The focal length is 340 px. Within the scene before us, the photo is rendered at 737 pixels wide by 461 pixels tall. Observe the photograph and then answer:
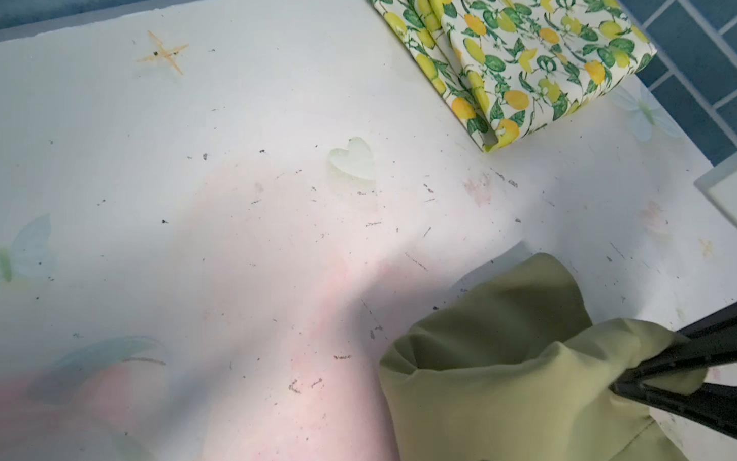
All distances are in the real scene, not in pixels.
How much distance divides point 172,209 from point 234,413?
0.109 m

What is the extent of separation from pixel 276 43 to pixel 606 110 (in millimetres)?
348

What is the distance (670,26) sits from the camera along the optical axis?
44.2 centimetres

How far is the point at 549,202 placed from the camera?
0.302 m

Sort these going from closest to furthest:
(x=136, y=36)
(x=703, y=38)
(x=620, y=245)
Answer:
(x=136, y=36), (x=620, y=245), (x=703, y=38)

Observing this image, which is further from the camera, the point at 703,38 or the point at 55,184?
the point at 703,38

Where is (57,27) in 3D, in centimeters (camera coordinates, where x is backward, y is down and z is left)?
(-21.6, -11.3, 18.8)

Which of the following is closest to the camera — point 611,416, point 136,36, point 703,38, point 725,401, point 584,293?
point 725,401

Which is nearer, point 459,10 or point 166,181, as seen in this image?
point 166,181

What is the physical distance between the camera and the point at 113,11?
238mm

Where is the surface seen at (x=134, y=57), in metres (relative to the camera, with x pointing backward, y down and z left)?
(-0.221, -0.098, 0.145)

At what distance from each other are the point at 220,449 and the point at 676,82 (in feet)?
1.964

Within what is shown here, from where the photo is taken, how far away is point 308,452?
16.0 cm

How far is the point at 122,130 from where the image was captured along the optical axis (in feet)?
0.653

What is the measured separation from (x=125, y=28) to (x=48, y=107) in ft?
0.231

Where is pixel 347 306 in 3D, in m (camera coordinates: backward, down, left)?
(-0.200, 0.044, 0.013)

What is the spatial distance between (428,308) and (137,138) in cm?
19.8

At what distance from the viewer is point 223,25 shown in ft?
0.841

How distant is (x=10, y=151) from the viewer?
17.4 cm

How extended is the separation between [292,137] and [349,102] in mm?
57

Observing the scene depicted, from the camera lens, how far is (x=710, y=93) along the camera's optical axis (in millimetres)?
436

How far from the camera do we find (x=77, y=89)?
0.200 m

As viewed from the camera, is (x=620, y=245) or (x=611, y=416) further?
(x=620, y=245)
